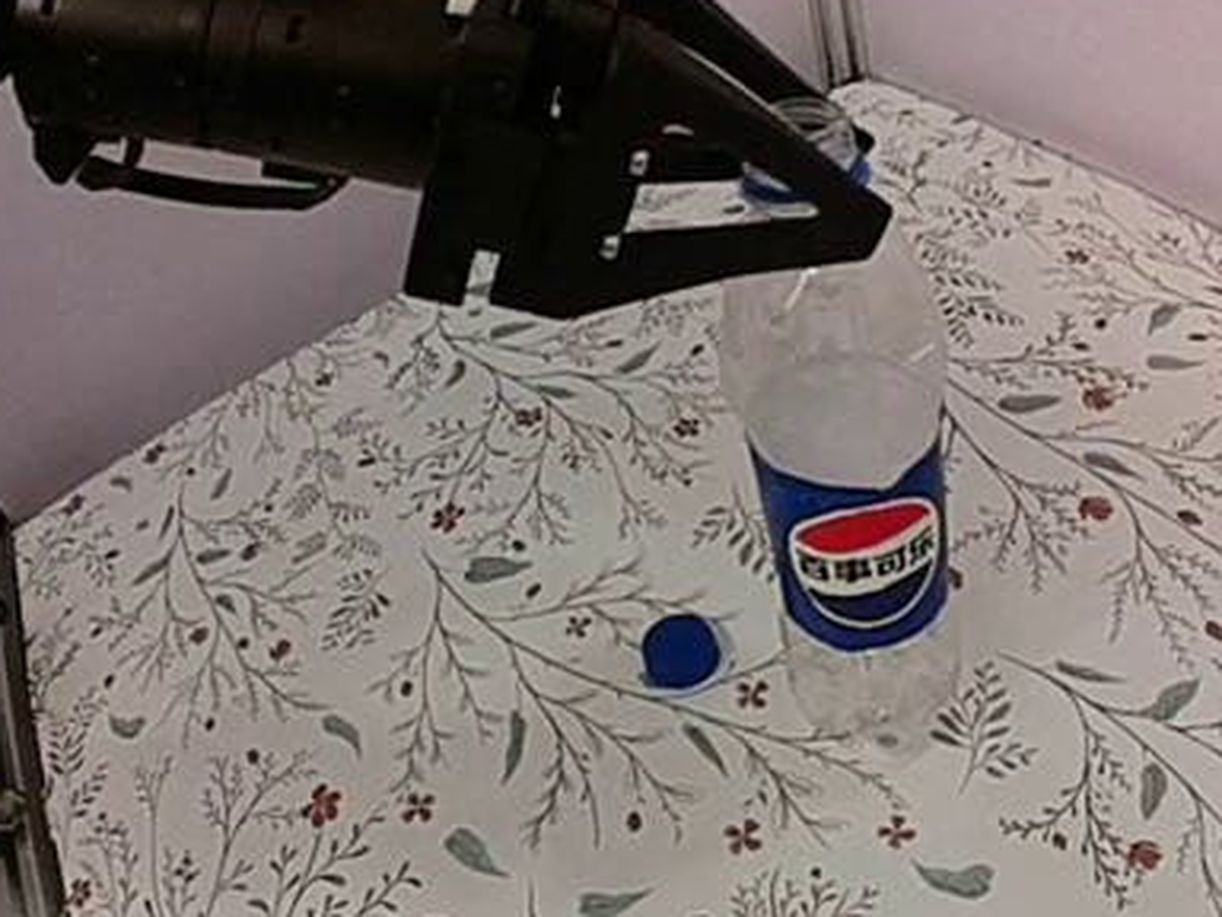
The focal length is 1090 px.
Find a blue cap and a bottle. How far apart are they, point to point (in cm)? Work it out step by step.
Blue cap: pixel (679, 651), depth: about 43.4 cm
Bottle: pixel (835, 348), depth: about 26.5 cm
Difference in the image plane: about 9.3 cm
Depth difference = 43.4 - 26.5 = 16.9 cm
Straight-line distance = sqrt(difference in the image plane^2 + depth difference^2) = sqrt(9.3^2 + 16.9^2) = 19.3 cm
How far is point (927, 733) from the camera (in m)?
0.399
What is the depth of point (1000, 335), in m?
0.539
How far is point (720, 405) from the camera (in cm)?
54.0
